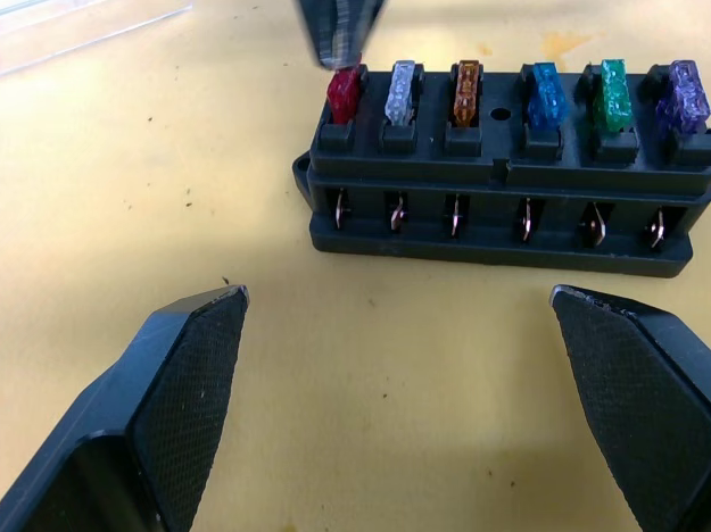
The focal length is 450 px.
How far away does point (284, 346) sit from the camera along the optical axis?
0.108 meters

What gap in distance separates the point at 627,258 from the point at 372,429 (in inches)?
2.83

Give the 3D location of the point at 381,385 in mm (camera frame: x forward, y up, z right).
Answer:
(101, -27, 6)

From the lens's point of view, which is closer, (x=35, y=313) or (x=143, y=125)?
(x=35, y=313)

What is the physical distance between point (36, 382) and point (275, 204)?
0.248 ft

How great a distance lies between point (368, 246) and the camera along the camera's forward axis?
0.117 meters

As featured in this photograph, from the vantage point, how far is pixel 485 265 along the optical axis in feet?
0.383

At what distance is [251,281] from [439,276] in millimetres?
49

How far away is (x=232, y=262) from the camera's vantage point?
123mm

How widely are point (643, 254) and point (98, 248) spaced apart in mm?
145

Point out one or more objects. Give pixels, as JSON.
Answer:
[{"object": "clear cover", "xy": [83, 17]}]

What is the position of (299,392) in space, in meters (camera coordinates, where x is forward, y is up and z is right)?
(0.101, -0.029, -0.013)

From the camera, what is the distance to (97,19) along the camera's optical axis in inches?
8.00

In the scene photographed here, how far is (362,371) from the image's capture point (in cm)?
10.3

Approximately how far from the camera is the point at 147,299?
4.63 inches

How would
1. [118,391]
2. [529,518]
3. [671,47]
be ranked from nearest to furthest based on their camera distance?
1. [118,391]
2. [529,518]
3. [671,47]

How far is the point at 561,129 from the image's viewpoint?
98mm

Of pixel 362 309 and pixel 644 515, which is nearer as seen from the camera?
pixel 644 515
